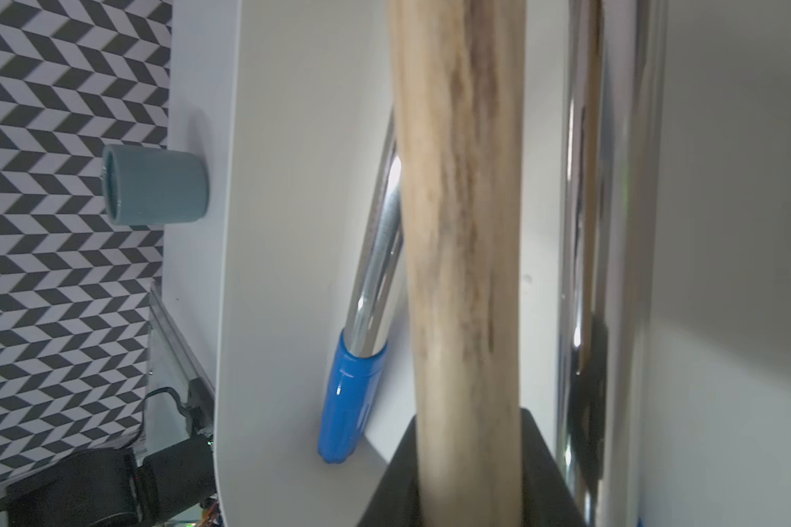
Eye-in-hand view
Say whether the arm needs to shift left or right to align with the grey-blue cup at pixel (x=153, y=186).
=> left
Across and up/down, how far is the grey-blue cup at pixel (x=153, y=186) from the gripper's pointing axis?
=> 27.7 cm to the left; 3.3 cm down
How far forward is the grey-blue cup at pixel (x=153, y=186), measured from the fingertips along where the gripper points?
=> approximately 25.4 cm
